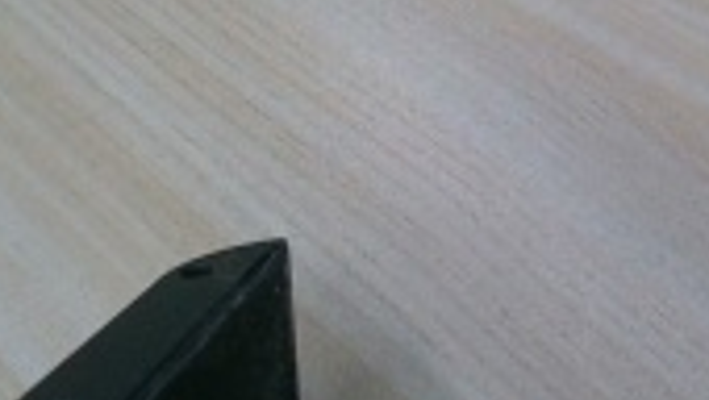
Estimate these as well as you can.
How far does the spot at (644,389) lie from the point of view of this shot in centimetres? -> About 10.0 centimetres.
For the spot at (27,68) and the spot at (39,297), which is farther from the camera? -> The spot at (27,68).
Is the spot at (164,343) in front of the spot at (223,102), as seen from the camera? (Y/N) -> Y.
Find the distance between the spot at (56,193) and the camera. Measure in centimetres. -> About 13.1 centimetres.
